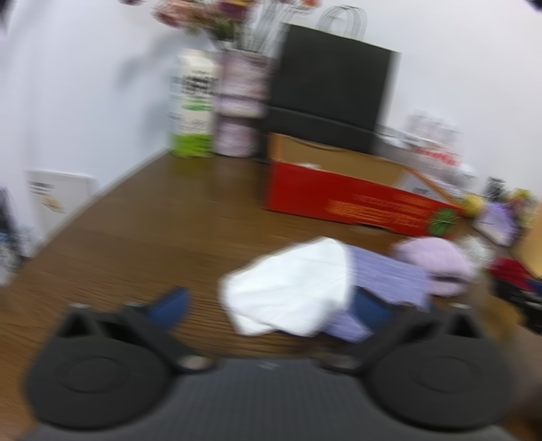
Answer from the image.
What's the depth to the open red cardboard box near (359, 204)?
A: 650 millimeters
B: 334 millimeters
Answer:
B
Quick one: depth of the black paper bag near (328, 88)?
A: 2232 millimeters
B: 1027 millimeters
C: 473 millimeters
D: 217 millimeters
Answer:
C
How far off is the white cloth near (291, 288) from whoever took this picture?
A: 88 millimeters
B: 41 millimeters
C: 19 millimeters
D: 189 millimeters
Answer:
D
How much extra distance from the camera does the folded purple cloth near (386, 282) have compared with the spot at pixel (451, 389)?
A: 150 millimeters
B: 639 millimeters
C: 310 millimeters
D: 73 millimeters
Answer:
A
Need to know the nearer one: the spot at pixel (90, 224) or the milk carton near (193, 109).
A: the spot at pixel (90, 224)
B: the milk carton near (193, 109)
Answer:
A
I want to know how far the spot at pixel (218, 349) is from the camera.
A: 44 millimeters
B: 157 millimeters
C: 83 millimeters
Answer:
B
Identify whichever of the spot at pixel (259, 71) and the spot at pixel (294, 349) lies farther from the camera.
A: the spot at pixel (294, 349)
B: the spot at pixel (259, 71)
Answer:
B
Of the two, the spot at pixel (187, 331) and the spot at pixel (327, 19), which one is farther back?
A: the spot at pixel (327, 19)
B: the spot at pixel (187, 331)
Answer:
A
